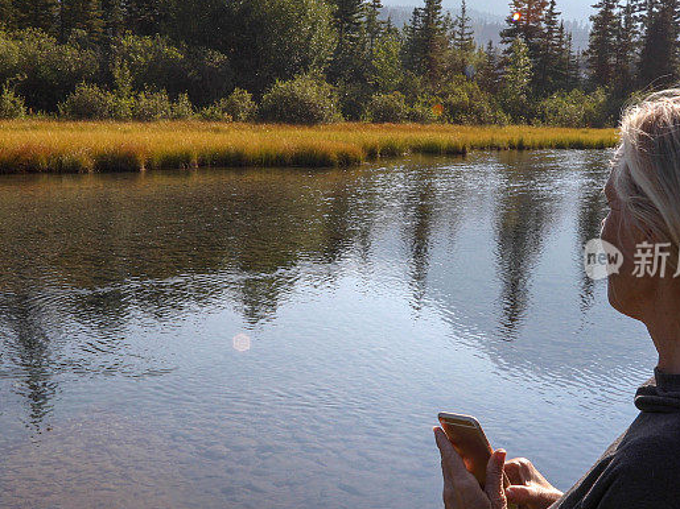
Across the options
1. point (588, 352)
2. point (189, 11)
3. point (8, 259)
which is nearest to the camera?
point (588, 352)

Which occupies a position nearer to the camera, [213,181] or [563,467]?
[563,467]

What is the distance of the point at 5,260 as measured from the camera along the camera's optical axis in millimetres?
9239

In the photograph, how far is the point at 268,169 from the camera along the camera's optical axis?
21911mm

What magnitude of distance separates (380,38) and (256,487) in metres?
65.7

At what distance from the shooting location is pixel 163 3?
172 feet

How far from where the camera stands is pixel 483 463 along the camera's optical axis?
5.53 ft

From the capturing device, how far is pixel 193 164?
2156 centimetres

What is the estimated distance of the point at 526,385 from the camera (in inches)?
213

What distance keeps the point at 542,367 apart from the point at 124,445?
3.10 meters

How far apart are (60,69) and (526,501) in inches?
1599

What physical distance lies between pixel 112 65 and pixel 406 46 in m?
36.8

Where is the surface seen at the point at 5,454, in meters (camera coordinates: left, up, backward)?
(1.83, -1.10, -4.27)

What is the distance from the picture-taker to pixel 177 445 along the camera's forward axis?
4.42 m

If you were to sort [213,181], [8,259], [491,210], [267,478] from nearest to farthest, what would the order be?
[267,478]
[8,259]
[491,210]
[213,181]

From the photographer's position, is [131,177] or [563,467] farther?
[131,177]

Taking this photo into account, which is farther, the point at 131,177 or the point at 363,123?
the point at 363,123

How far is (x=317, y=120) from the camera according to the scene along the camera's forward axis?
36.3 metres

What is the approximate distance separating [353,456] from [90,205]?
35.1ft

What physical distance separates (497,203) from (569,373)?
1006 centimetres

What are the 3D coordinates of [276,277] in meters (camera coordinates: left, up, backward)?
(0.71, -0.26, -8.73)

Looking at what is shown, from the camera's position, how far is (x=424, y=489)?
397 cm

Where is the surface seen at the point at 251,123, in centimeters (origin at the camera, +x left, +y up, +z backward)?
(397, 590, -3495)
